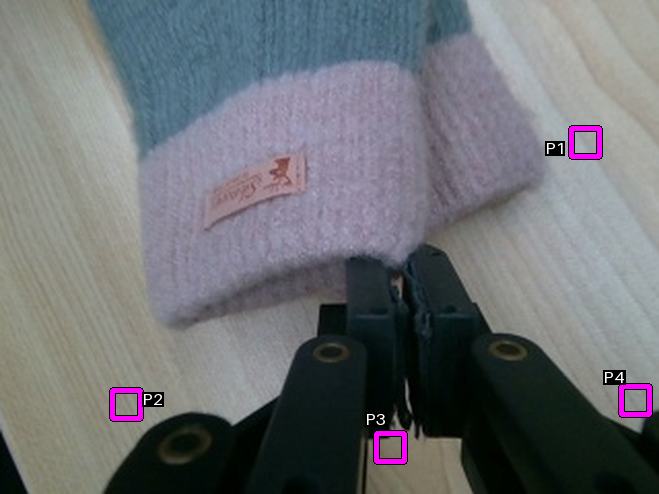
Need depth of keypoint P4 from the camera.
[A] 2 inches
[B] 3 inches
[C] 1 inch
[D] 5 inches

D

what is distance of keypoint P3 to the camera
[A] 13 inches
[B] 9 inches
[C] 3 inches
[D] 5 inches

D

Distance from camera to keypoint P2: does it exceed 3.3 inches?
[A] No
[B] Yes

B

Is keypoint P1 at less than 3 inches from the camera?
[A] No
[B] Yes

A

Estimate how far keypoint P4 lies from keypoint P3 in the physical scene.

3 inches

